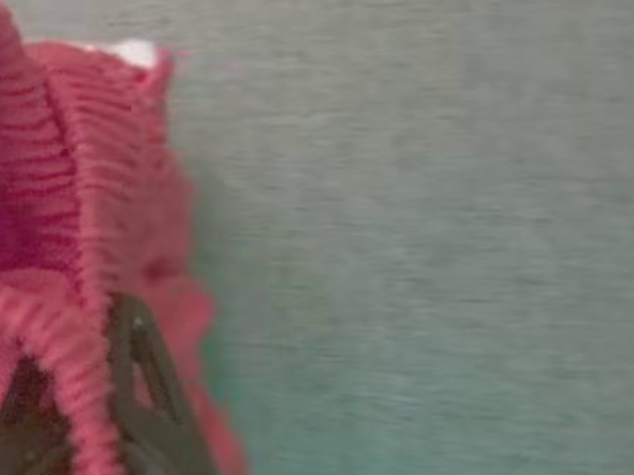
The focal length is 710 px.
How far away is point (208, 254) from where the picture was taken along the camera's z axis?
6.42 inches

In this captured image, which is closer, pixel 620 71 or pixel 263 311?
pixel 263 311

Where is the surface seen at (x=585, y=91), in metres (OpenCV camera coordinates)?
(0.057, -0.032, 0.183)

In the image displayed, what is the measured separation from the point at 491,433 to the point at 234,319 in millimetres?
53

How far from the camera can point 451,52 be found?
0.187 metres

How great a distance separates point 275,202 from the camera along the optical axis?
16.9cm

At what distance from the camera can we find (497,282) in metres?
0.163

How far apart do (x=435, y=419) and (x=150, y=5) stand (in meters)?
0.128

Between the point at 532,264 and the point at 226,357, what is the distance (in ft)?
0.212

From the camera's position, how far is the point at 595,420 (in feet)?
0.501

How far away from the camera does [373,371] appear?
0.154m

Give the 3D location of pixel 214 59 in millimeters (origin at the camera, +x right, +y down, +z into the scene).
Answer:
(-26, -46, 186)

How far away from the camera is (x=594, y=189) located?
0.565ft

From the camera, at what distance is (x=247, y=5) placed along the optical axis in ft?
0.637

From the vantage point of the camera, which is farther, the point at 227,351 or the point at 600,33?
the point at 600,33

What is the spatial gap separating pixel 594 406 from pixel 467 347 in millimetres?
24

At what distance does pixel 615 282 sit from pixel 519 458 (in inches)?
1.62

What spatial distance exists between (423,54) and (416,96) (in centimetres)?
1.2

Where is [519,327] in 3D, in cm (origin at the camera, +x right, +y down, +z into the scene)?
(3.8, 1.8, 15.9)

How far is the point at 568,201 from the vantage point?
0.171 metres
